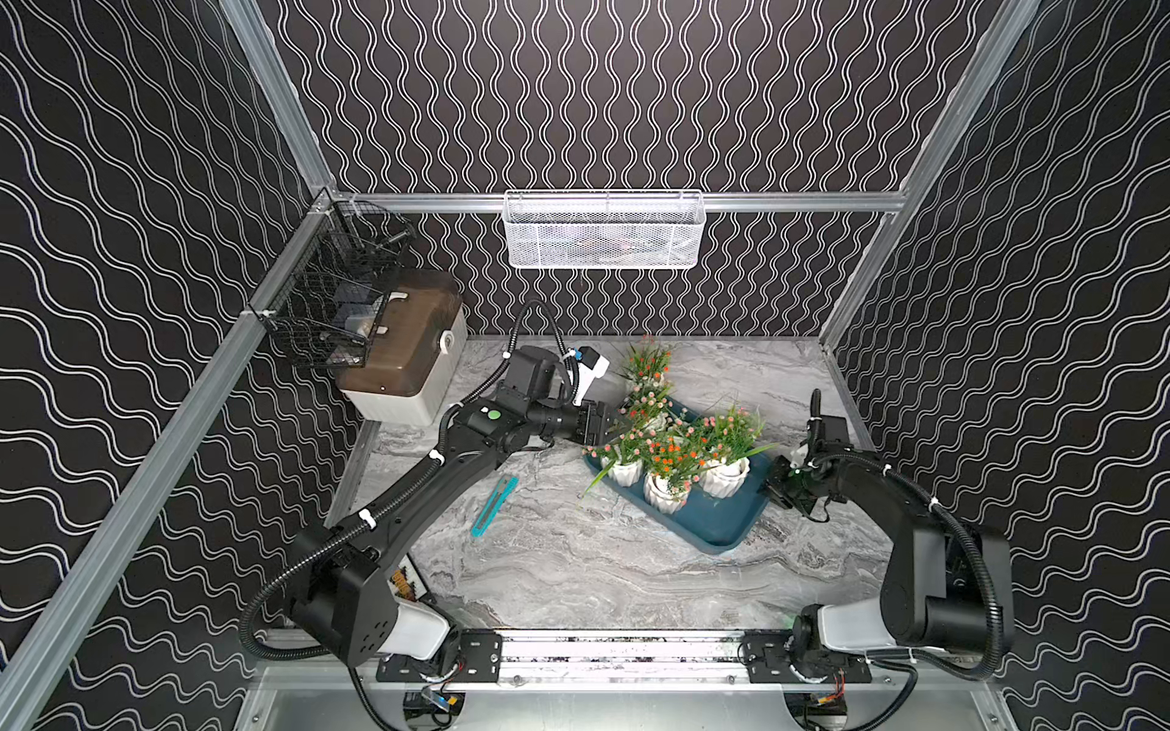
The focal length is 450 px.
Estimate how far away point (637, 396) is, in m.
0.905
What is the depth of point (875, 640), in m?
0.533
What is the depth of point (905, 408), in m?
0.961
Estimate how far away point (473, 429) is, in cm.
55.2
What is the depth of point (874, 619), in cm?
53.8
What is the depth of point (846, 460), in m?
0.642
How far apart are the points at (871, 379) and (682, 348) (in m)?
0.449
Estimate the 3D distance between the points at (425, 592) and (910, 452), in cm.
98.9
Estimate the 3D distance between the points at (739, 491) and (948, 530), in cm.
47.3
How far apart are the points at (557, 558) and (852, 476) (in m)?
0.527
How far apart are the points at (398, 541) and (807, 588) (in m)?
0.737
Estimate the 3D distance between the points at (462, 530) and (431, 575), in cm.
9.5
